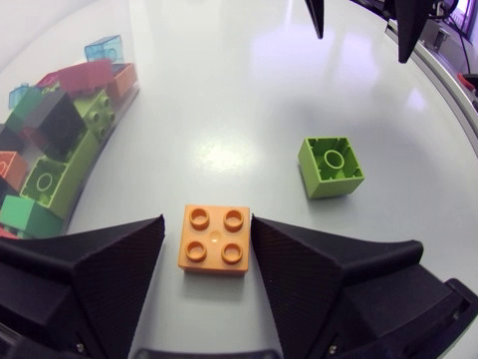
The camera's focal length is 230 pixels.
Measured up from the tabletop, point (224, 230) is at 0.019 meters.
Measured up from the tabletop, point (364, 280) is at 0.068 meters.
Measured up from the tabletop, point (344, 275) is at 0.070 meters.
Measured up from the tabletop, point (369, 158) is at 0.000 meters.
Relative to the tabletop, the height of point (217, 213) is 0.020 meters.
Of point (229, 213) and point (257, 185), point (257, 185) is lower.
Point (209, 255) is 0.018 meters above the tabletop.
